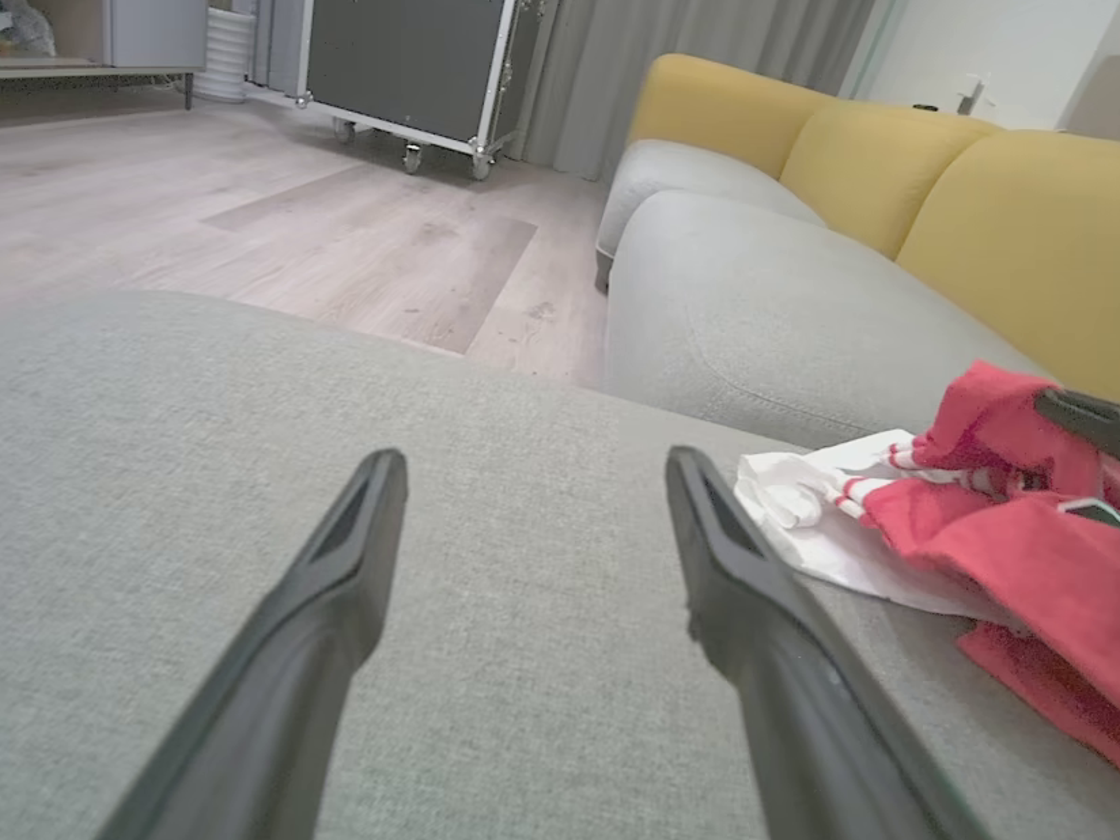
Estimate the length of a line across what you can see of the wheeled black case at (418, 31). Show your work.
Actual size: about 70.0 cm
Opposite edges: (309, 22), (512, 39)
Apparent size = sqrt((512 - 309)^2 + (39 - 22)^2) = 204 px
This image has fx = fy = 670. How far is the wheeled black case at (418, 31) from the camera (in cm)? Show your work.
Distance from the camera = focal length * actual size / apparent size = 670 * 70.0 / 204 = 229.9 cm
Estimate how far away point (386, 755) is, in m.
0.181
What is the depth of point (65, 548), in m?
0.221
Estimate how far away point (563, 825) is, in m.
0.175
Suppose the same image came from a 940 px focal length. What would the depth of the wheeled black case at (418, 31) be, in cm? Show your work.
Distance from the camera = focal length * actual size / apparent size = 940 * 70.0 / 204 = 322.5 cm
